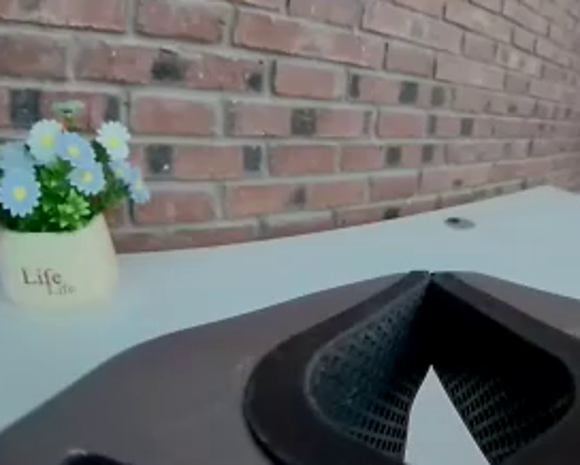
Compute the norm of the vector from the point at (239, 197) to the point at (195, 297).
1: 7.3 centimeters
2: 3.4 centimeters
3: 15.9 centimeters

3

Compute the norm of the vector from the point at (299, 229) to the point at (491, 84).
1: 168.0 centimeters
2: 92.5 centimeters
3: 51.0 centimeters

3

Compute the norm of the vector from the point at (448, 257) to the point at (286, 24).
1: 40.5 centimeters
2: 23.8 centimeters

1

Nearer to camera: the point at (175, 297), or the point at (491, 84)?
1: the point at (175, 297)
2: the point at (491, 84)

1

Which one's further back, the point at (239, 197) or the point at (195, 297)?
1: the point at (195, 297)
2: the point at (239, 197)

2

